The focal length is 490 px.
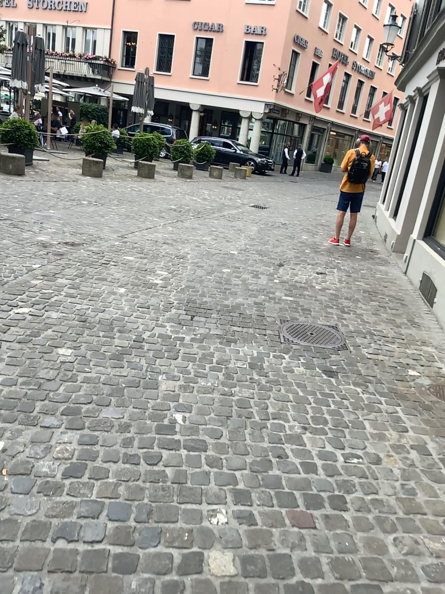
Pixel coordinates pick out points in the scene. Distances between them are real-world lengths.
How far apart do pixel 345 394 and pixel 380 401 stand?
0.66 ft

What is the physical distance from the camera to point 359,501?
6.60 feet

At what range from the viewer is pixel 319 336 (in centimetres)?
384

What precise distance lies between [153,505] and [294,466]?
677 millimetres

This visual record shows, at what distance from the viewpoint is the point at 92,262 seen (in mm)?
4938

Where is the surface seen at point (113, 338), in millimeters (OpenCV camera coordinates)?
(-718, 320, 3275)

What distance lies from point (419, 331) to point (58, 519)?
3.45 meters

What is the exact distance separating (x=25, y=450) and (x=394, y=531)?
1.51m

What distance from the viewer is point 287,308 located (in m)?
4.38

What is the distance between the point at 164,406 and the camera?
2541 mm

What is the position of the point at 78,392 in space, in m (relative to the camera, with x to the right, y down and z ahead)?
(-0.74, 0.53, 2.56)

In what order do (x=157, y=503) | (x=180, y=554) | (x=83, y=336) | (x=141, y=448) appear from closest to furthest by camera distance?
1. (x=180, y=554)
2. (x=157, y=503)
3. (x=141, y=448)
4. (x=83, y=336)

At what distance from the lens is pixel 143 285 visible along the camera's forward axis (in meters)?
4.45

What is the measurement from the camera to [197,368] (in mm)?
3012

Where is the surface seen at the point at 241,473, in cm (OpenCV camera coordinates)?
(8, 77, 209)

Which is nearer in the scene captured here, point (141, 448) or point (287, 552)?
point (287, 552)

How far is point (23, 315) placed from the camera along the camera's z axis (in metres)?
3.44

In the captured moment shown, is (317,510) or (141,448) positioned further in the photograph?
(141,448)

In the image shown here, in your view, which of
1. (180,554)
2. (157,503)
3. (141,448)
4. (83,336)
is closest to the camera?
(180,554)

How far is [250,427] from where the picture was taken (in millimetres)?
2455

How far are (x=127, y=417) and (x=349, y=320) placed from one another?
253 cm

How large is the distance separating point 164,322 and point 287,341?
92 cm
